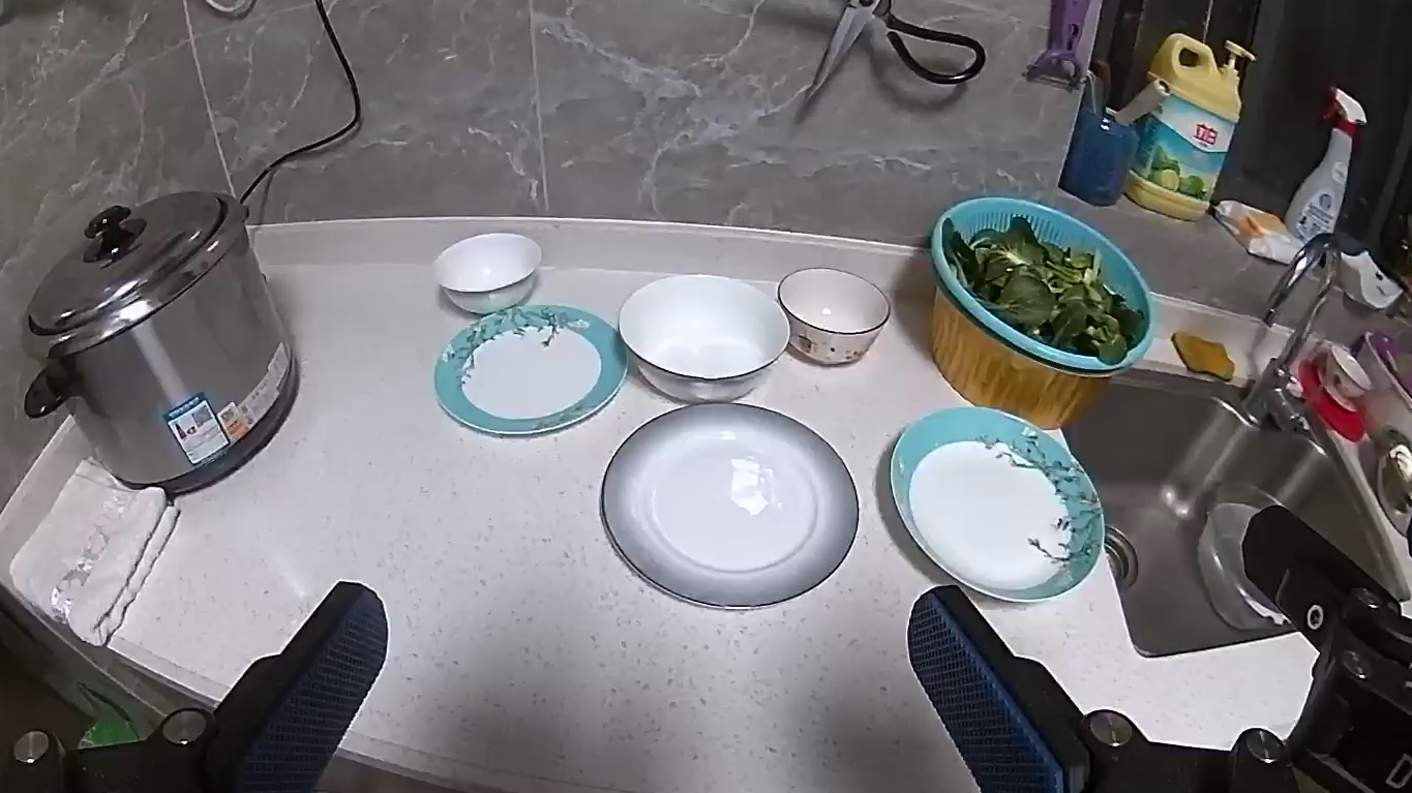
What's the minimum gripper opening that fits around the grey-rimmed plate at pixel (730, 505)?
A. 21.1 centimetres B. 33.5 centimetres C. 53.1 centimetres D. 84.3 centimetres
A

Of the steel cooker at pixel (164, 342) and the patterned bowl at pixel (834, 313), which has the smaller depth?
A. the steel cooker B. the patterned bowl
A

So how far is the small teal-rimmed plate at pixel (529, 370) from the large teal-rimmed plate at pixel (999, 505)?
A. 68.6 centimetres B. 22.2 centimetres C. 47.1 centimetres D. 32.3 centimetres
C

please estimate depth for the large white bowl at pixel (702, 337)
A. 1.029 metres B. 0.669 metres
B

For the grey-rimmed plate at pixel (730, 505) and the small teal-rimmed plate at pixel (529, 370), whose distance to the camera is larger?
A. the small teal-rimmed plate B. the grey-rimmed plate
A

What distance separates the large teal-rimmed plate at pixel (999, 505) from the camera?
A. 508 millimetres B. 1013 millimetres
A

